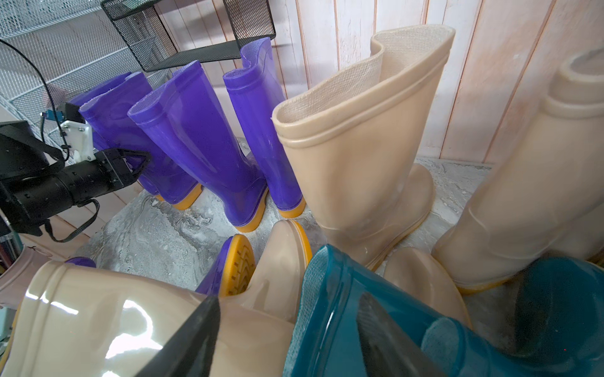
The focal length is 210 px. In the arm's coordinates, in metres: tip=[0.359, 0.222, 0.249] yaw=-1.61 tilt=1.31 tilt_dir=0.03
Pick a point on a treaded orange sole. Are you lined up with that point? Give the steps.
Treaded orange sole: at (237, 264)
Going straight down, the gripper lands at: (313, 339)
Error right in the image ~ -0.125 m
Error up in the image ~ 0.119 m
Image right, in the arm's axes = (cos(yaw), sin(yaw)) = (cos(-1.61), sin(-1.61)) = (-0.039, -0.999)
Image up, in the arm's axes = (-sin(yaw), cos(yaw)) = (0.999, -0.039)
Move = error right * image right + error up * image up = -0.125 * (-0.039, -0.999) + 0.119 * (0.999, -0.039) = (0.124, 0.120) m
Target = tip + move = (0.359, 0.222) + (0.124, 0.120) = (0.483, 0.342) m
Length of the move = sqrt(0.124**2 + 0.120**2) = 0.173 m
Lined up (within 0.02 m)? 0.173 >= 0.02, so no
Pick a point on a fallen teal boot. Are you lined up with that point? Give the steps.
Fallen teal boot: at (343, 293)
Going straight down, the gripper lands at: (313, 339)
Error right in the image ~ 0.022 m
Error up in the image ~ 0.020 m
Image right, in the arm's axes = (cos(yaw), sin(yaw)) = (cos(-1.61), sin(-1.61)) = (-0.039, -0.999)
Image up, in the arm's axes = (-sin(yaw), cos(yaw)) = (0.999, -0.039)
Move = error right * image right + error up * image up = 0.022 * (-0.039, -0.999) + 0.020 * (0.999, -0.039) = (0.019, -0.023) m
Target = tip + move = (0.359, 0.222) + (0.019, -0.023) = (0.378, 0.199) m
Length of the move = sqrt(0.019**2 + (-0.023)**2) = 0.030 m
Lined up (within 0.02 m)? 0.030 >= 0.02, so no
